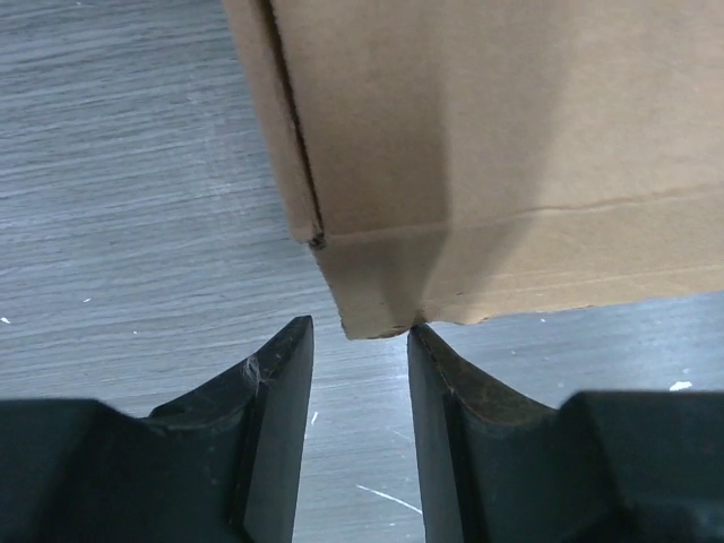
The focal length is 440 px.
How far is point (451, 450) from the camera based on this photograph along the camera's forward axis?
73 mm

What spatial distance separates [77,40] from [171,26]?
25 mm

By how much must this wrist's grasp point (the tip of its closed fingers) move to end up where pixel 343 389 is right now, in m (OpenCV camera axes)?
(-0.007, 0.038, 0.060)

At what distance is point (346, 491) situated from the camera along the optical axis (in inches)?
10.69

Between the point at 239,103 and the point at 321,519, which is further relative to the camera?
the point at 321,519

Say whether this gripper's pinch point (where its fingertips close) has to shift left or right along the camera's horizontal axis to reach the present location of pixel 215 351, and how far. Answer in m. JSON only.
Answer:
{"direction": "left", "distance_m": 0.061}

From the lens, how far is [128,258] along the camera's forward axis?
15.9 cm

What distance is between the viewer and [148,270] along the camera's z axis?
16.2 cm

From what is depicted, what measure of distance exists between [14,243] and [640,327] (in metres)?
0.25

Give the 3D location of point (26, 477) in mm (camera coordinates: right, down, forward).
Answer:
(-24, 15, 31)

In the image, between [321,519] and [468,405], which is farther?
[321,519]

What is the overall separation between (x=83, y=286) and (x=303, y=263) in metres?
0.08

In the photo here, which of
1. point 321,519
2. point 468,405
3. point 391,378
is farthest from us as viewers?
point 321,519

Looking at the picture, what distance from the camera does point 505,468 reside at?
0.05 meters

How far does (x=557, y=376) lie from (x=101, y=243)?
0.20 metres

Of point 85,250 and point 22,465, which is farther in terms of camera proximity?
point 85,250

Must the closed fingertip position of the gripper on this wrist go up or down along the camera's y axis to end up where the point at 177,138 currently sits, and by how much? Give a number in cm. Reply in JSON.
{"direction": "up", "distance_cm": 5.8}

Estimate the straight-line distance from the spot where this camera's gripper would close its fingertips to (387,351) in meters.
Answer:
0.05

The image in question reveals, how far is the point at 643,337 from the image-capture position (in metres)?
0.20

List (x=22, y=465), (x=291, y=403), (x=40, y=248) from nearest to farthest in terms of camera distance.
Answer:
(x=22, y=465) < (x=291, y=403) < (x=40, y=248)

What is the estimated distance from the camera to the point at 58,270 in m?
0.16

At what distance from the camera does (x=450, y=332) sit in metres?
0.19

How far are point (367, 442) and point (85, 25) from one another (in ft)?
0.70

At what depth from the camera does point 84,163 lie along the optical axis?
13.6 centimetres

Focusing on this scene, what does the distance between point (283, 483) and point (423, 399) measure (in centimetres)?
3.7

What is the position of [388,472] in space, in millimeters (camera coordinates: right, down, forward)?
(15, 117, 259)

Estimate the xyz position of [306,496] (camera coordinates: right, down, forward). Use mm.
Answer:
(-35, 138, 272)
